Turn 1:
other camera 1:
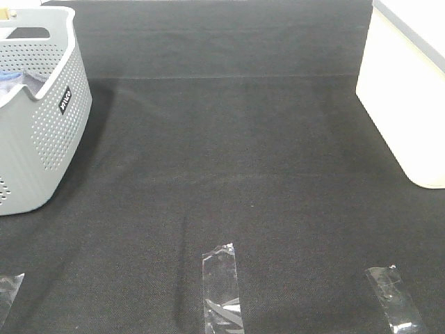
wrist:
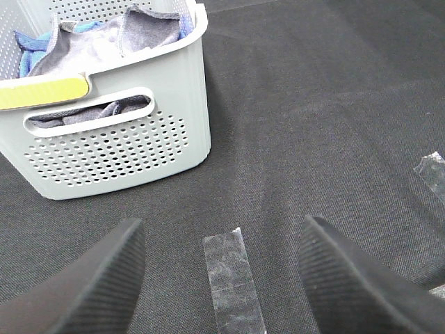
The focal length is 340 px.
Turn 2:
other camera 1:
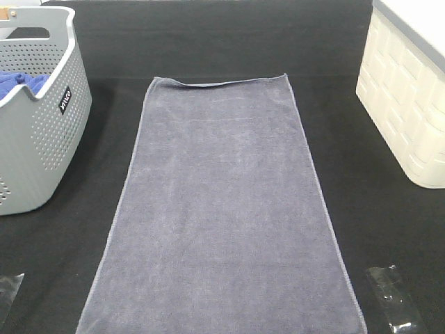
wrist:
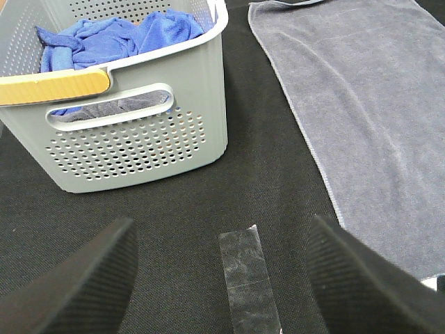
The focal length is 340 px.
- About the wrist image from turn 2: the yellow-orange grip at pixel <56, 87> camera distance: 12 in
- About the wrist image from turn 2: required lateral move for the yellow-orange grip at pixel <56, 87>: left
